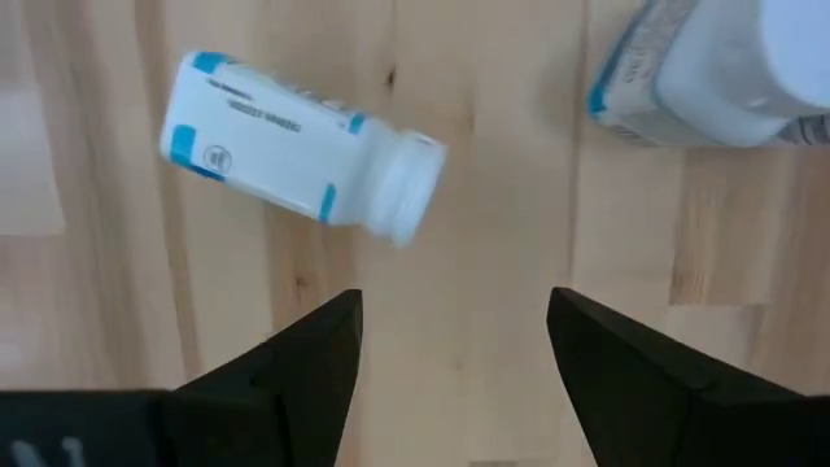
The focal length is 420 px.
What would the camera-frame (x right, y up, z backward) coordinates of the white bottle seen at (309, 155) be, in metres, if you shifted the origin to the gripper's fingertips? Answer: -0.044, 0.043, -0.018
